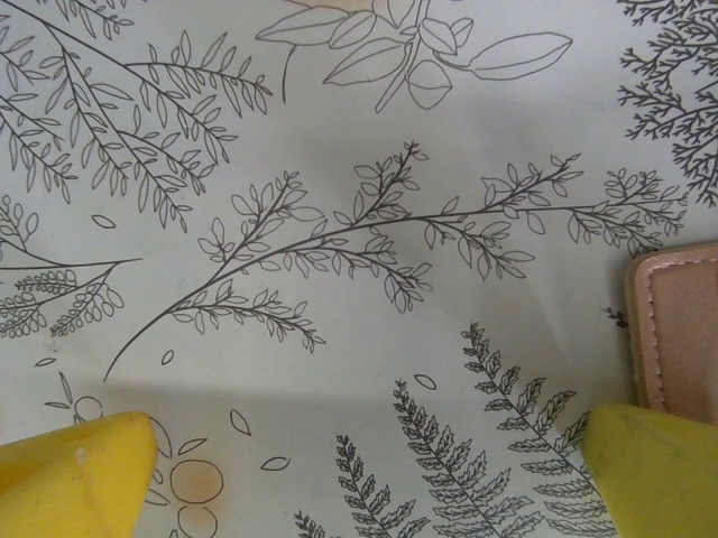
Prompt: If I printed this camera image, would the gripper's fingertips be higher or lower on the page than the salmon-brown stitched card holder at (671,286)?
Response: The gripper's fingertips are lower in the camera image.

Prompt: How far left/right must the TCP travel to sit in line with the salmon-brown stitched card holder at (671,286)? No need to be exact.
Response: The lateral offset of the salmon-brown stitched card holder at (671,286) from the gripper fingertips is 59 mm right.

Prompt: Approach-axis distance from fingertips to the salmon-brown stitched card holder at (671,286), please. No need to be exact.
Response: The axial distance from the jaws to the salmon-brown stitched card holder at (671,286) is 7 mm.

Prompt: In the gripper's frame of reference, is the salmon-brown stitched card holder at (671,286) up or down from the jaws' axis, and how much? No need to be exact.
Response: According to the wrist camera, the salmon-brown stitched card holder at (671,286) sits relative to the claw's center line at 31 mm up.

